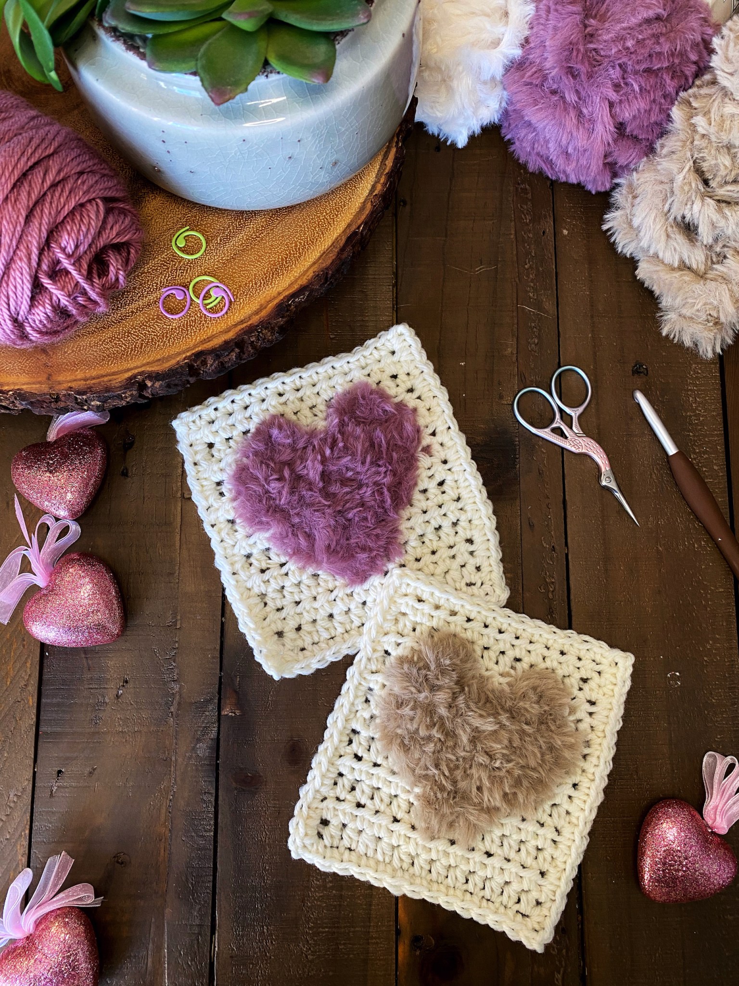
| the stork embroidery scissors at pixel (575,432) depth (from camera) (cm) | 52 |
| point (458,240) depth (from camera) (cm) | 53 |
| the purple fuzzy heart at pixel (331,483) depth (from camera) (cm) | 49 |
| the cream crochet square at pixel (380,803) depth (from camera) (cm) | 48 |
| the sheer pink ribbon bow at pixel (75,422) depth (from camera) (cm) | 51 |
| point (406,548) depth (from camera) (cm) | 50 |
